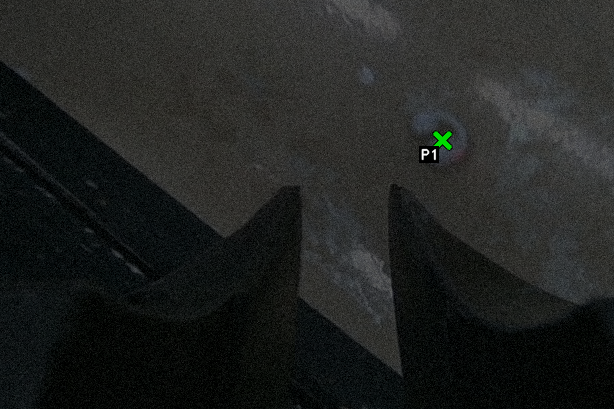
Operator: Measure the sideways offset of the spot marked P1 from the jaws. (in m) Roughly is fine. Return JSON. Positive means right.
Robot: {"right_m": 0.04}
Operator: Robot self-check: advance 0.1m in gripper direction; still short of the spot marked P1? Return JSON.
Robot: {"value": false}
